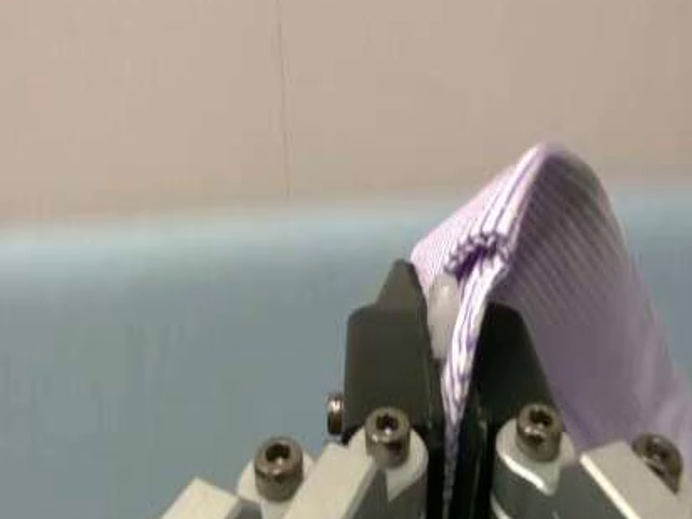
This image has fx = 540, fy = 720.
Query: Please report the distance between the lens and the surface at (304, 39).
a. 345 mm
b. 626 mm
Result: b. 626 mm
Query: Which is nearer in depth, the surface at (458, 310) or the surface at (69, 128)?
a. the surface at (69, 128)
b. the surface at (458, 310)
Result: b. the surface at (458, 310)
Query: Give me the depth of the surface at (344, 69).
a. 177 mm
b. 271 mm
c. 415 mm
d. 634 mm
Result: d. 634 mm
